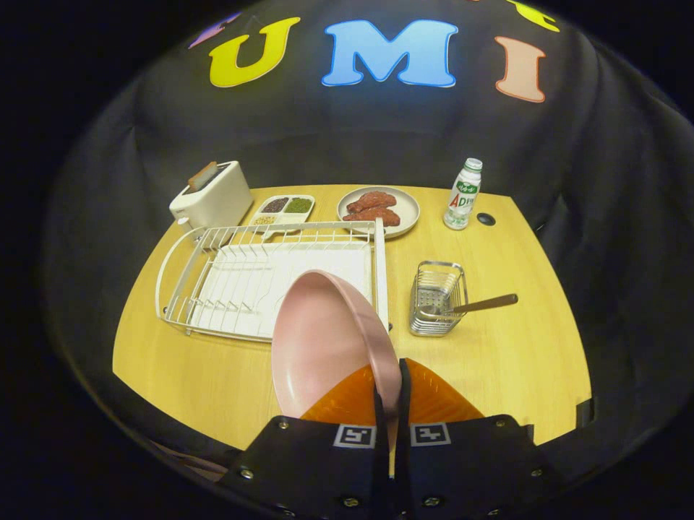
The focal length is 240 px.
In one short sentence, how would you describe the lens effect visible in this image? The image shows strong fisheye distortion with dark, vignetted corners.
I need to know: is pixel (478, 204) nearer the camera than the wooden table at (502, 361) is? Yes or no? No
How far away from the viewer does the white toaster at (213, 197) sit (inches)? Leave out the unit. 19
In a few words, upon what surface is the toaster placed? A light wooden table
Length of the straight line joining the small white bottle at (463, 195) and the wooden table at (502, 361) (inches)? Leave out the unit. 15
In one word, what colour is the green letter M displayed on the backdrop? Blue
